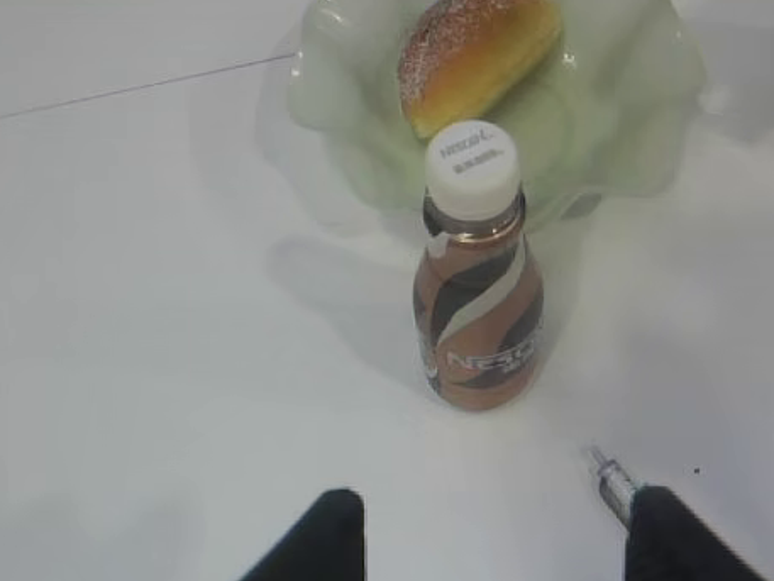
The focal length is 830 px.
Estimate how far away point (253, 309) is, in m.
0.44
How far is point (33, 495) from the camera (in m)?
0.39
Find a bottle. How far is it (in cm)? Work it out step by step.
Pixel: (476, 295)
Edges: (419, 265), (536, 265)
Size in pixels = 536 - 419 = 117 px
Physical size ~ 4.6 cm
Distance = focal length * physical size / size in pixels = 830 * 4.6 / 117 = 32.6 cm
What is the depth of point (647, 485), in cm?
39.1
